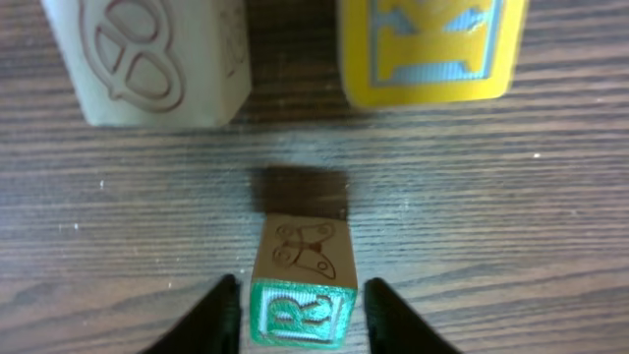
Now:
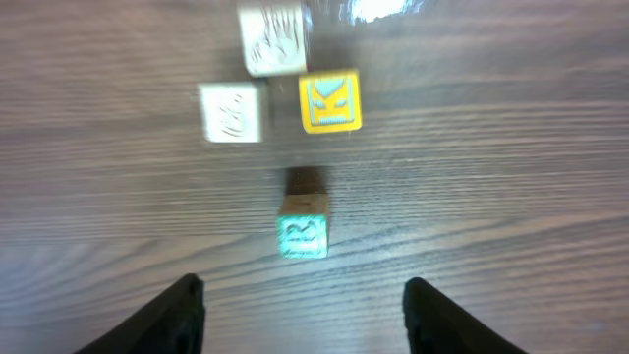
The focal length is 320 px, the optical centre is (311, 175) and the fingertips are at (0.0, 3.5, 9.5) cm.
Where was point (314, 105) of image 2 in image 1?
[384, 23]
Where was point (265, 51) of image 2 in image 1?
out of view
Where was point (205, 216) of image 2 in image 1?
[132, 249]
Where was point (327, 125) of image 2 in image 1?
[414, 86]
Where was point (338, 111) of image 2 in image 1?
[453, 45]
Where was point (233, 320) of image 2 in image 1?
out of view
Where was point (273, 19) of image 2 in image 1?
out of view
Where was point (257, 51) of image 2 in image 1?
out of view
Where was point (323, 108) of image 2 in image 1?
[410, 32]
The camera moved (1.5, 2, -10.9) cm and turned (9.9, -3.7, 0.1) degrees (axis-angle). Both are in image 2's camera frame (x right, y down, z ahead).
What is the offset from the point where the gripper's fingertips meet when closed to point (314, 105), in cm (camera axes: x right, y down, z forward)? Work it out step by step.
Same point in image 1: (384, 23)
Lens distortion: small
Corrected for the turn = (384, 23) rotated by (-9.9, 3.7, -0.1) degrees = (401, 84)
Shift in x = 401 − 314 = 87 px
Pixels from centre = 401 − 311 = 90 px
Depth = (focal length × move right − pixels from centre × move ahead) ÷ shift = (320 × 1.5 − 90 × (-10.9)) ÷ 87 = (480 − (-981)) ÷ 87 = 1461 ÷ 87 = 16.8 cm
Right of the camera = (x − centre x) × depth ÷ focal length = (314 − 311) × 16.8 ÷ 320 = 0.2 cm
Down from the camera = (y − centre y) × depth ÷ focal length = (105 − 175) × 16.8 ÷ 320 = -3.7 cm
Offset = (right, down, depth) − fingertips = (0.2, -3.7, 16.8) − (0.0, 3.5, 9.5) = (0.2, -7.2, 7.3) cm
Between the fingers? no
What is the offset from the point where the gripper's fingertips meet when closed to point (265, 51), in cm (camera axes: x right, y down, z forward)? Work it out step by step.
Same point in image 1: out of view, so can't triangulate
Estimated depth ≈ 15.9 cm
Right of the camera = (x − centre x) × depth ÷ focal length = (265 − 311) × 15.9 ÷ 320 = -2.3 cm
Down from the camera = (y − centre y) × depth ÷ focal length = (51 − 175) × 15.9 ÷ 320 = -6.2 cm
Offset = (right, down, depth) − fingertips = (-2.3, -6.2, 15.9) − (0.0, 3.5, 9.5) = (-2.3, -9.7, 6.4) cm
Between the fingers? no
